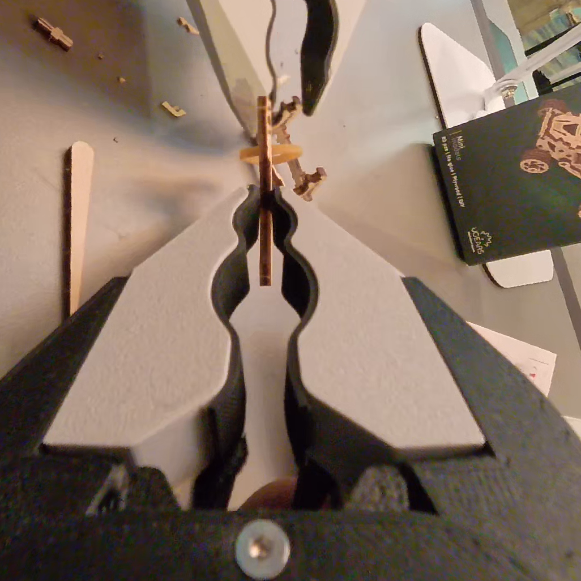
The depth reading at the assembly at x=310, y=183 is 18.4 cm.
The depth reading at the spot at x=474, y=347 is 8.3 cm.
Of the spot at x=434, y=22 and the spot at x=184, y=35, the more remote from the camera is the spot at x=434, y=22.
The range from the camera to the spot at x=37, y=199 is 12.1 cm.
